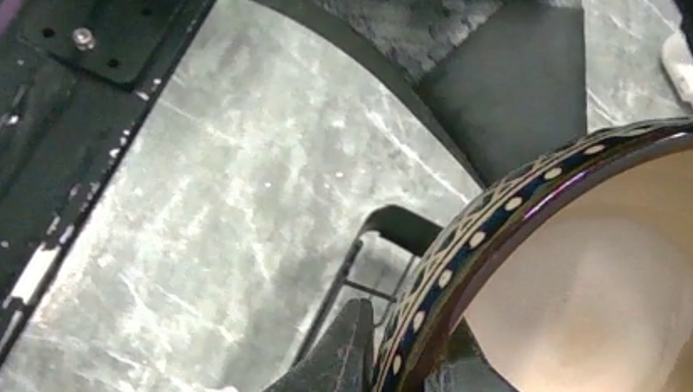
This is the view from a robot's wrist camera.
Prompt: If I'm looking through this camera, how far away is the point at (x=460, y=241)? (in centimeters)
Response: 11.1

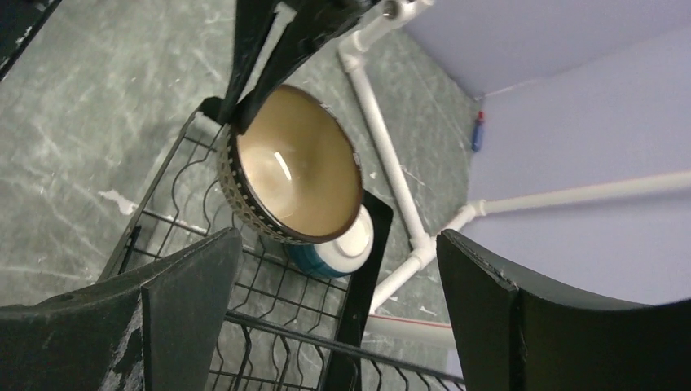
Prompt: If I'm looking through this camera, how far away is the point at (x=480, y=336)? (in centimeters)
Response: 9.8

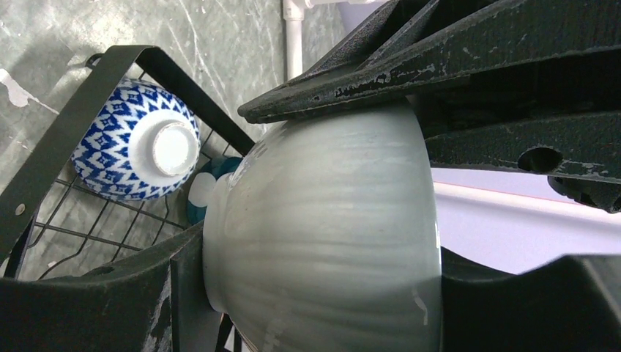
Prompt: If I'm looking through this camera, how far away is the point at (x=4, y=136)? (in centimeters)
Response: 23.8

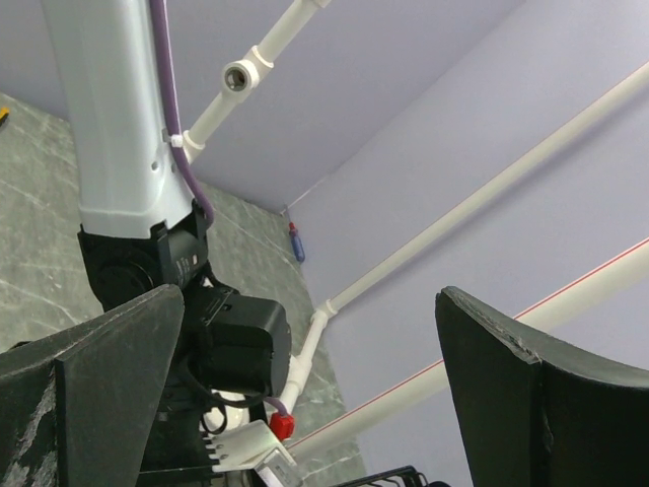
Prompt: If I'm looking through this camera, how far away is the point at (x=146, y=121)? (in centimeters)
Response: 25.5

